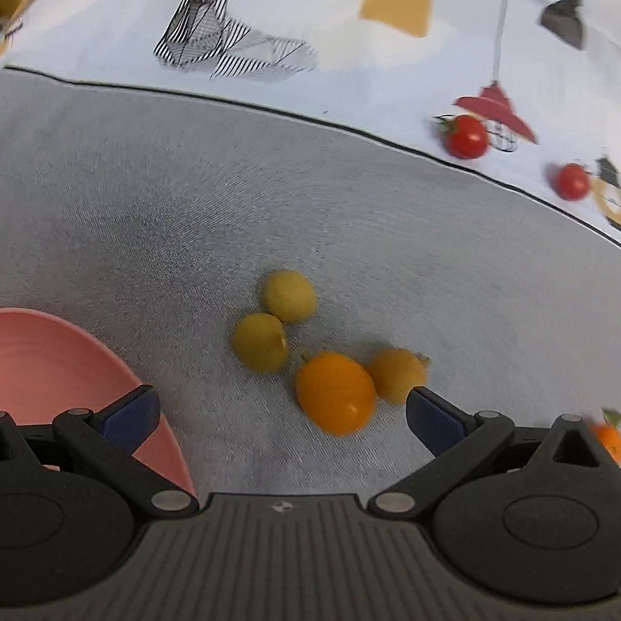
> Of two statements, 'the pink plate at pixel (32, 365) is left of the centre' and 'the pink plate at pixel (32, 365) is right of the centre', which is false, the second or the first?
The second.
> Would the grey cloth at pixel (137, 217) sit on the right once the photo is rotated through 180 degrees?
Yes.
